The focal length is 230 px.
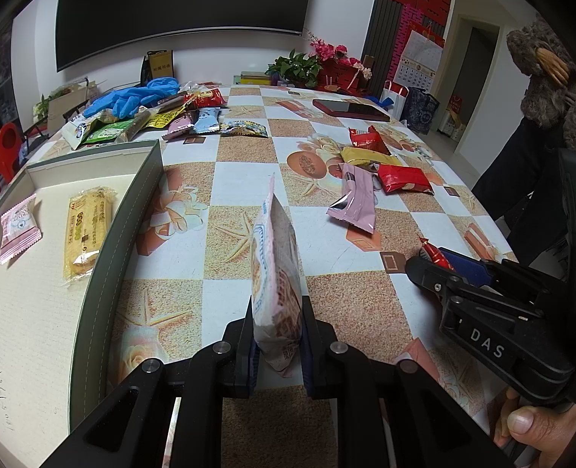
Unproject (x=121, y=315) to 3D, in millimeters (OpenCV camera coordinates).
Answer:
(-88, 42, 95)

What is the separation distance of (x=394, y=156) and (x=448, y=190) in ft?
0.282

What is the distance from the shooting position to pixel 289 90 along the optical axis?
16.59 inches

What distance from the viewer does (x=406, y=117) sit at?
1.230 meters

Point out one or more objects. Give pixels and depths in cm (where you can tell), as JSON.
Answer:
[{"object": "small pink sachet", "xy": [19, 229]}, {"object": "white-and-pink cranberry snack bag", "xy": [274, 282], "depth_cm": 8.2}, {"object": "yellow biscuit pack", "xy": [87, 229], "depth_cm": 10.8}]

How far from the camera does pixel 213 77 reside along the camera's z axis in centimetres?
114.8

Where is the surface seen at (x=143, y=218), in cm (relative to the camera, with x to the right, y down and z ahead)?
(-9.9, -1.1, 13.8)

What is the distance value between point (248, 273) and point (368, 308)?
72mm

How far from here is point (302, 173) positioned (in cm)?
20.3

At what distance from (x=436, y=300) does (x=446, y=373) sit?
0.171 feet

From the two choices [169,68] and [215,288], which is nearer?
[215,288]

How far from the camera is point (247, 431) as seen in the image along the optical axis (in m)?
0.072

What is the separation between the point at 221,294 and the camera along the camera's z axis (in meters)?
0.116

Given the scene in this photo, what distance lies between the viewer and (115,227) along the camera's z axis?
98mm

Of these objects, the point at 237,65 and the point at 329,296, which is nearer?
the point at 329,296

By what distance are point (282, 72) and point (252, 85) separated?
0.782 meters

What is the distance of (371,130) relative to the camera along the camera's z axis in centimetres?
24.6

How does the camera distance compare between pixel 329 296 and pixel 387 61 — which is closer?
pixel 329 296
